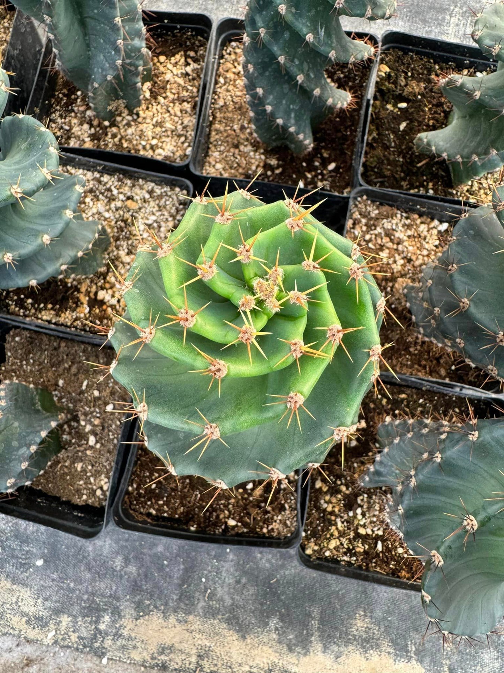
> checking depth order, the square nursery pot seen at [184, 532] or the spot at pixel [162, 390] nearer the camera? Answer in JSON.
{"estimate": "spot at pixel [162, 390]"}
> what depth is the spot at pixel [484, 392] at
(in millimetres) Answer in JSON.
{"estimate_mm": 376}
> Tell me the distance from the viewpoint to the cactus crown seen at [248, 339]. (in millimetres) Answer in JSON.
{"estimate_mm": 230}
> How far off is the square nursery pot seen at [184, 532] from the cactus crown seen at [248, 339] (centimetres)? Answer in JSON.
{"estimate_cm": 18}
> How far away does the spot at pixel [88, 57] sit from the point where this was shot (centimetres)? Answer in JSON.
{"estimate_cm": 36}
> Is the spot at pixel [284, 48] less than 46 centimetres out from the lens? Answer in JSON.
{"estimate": true}
